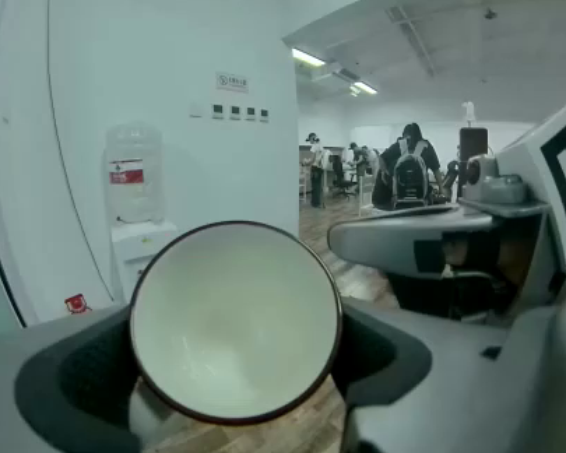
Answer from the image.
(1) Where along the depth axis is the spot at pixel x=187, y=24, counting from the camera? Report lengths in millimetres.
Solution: 843
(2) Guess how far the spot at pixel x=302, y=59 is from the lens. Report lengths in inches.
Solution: 123.5
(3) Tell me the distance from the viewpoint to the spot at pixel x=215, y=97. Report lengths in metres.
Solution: 1.130
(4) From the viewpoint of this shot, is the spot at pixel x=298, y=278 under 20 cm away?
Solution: yes
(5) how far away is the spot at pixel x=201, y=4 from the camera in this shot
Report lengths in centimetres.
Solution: 85.2
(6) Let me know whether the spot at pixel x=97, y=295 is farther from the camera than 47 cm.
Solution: yes
